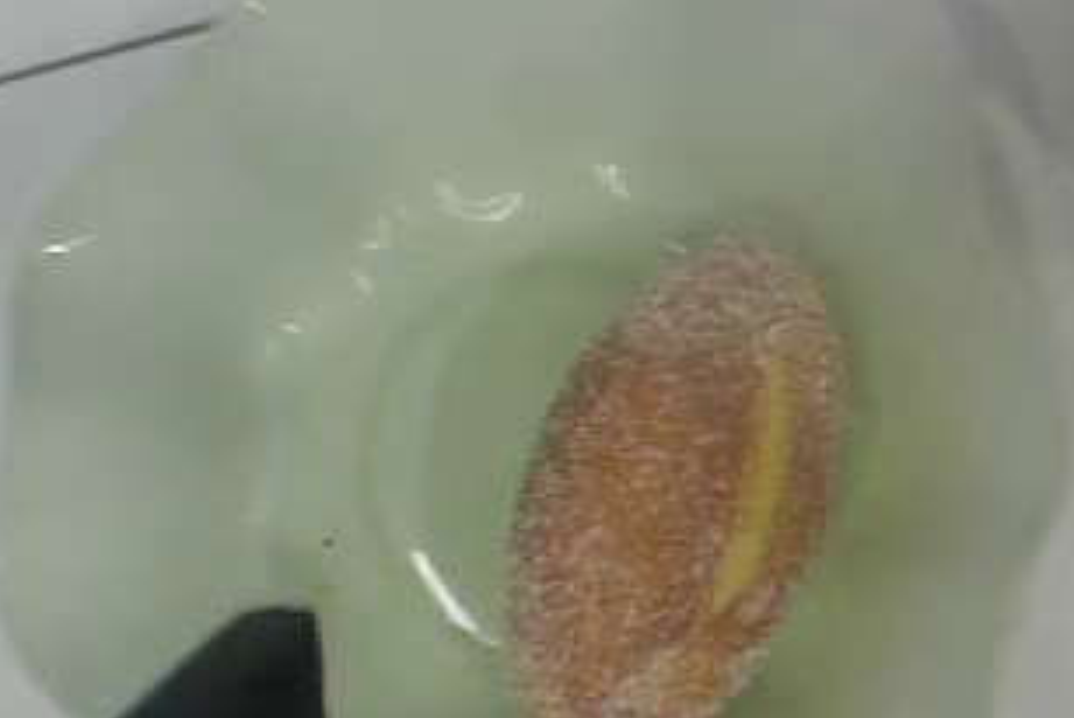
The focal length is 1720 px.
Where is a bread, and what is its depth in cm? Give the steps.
Position in the image: (669, 516)
Endpoints: (545, 442), (807, 567)
Size in pixels = sqrt((807 - 545)^2 + (567 - 442)^2) = 290 px
True size: about 5.7 cm
Depth = focal length * true size / size in pixels = 1720 * 5.7 / 290 = 33.8 cm
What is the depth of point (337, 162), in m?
0.386
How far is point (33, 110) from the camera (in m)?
0.418
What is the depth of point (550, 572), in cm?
33.3
